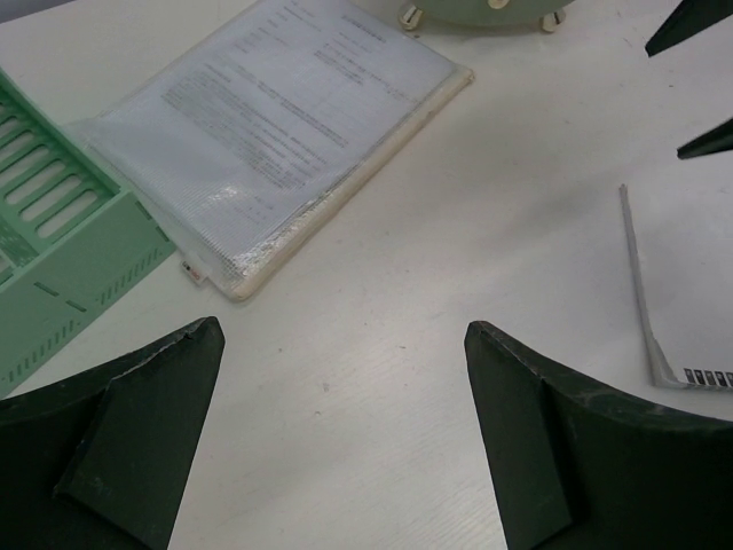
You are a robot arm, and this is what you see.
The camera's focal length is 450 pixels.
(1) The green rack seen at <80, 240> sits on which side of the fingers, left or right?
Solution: Left
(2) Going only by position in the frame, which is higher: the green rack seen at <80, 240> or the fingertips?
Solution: The green rack seen at <80, 240>
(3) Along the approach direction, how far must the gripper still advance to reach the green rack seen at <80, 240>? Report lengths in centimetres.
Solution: 12.0 cm
